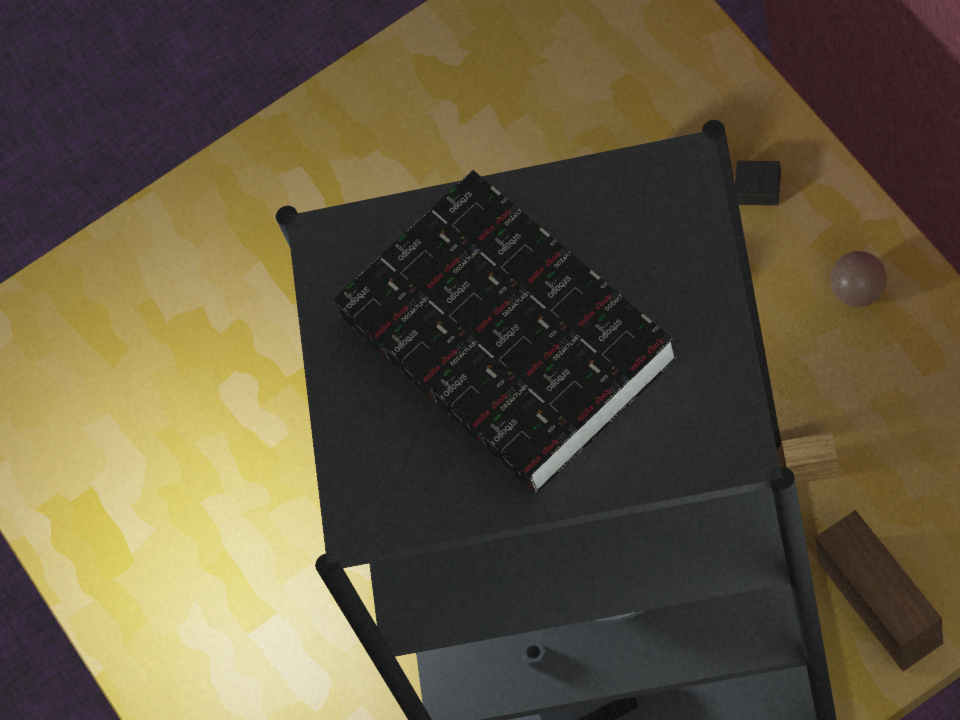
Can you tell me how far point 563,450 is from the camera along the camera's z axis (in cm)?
210.7

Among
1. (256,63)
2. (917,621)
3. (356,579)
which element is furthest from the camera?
(256,63)

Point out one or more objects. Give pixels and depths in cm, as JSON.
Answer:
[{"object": "block", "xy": [879, 590], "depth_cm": 262.0}, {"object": "book", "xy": [506, 330], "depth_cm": 214.2}]

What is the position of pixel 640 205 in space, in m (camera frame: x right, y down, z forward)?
(0.126, -0.122, 2.209)

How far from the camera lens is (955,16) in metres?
2.938

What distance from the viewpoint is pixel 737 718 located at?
2.653 m

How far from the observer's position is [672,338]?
2155 millimetres

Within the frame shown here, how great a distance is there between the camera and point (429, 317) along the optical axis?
215.8 cm

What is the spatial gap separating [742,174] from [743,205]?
0.109 ft

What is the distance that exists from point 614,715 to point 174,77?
1536 mm

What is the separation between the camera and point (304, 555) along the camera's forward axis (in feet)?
9.235

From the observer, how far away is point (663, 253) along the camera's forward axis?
218.7 centimetres

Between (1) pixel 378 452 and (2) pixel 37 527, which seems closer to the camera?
(1) pixel 378 452

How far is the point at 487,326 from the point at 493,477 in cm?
11.6

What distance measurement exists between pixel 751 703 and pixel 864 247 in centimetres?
50.1

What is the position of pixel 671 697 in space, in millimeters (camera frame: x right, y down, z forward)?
(182, 321, 2672)

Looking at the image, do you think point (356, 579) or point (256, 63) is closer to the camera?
point (356, 579)

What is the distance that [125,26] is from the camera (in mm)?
3947
